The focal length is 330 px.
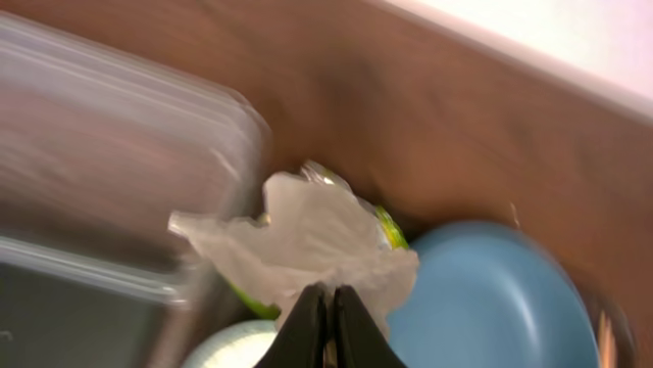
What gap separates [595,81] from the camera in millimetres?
410

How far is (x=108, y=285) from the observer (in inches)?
10.38

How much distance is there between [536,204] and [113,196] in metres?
0.424

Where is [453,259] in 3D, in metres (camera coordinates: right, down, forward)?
(0.117, 0.070, 0.310)

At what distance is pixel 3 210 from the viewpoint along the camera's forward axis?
264mm

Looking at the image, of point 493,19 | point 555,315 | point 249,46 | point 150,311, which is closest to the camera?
point 150,311

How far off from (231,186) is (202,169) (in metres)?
0.031

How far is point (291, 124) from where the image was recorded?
0.333 m

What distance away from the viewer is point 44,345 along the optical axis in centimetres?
24.6

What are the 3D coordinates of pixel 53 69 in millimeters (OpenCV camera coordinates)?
(-252, -106, 300)

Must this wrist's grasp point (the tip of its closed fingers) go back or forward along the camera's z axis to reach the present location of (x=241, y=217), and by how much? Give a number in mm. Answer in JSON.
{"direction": "forward", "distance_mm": 202}

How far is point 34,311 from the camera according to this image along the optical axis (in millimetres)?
250

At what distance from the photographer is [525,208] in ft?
1.188

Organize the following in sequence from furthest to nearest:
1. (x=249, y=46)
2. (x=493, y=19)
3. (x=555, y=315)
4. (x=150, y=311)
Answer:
(x=493, y=19) > (x=249, y=46) > (x=555, y=315) > (x=150, y=311)

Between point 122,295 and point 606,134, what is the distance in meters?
0.556

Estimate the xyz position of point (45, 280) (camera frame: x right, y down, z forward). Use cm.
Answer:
(-22.2, 7.5, 25.7)

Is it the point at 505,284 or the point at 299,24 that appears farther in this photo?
the point at 299,24

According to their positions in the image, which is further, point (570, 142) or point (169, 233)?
point (570, 142)

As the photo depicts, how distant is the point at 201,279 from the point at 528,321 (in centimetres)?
30.5

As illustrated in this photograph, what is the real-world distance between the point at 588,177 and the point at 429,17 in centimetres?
27.0

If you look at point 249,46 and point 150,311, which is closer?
point 150,311

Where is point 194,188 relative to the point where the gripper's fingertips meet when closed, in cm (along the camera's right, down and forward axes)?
(-12.0, -3.0, 20.2)

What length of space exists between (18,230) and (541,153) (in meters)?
0.516

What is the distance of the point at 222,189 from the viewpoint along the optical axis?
302 mm

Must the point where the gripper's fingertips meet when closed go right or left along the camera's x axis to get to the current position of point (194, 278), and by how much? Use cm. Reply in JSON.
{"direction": "left", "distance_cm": 11.3}

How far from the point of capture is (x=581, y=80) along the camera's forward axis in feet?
1.361

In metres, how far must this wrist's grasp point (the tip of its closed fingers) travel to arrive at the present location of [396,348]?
0.232
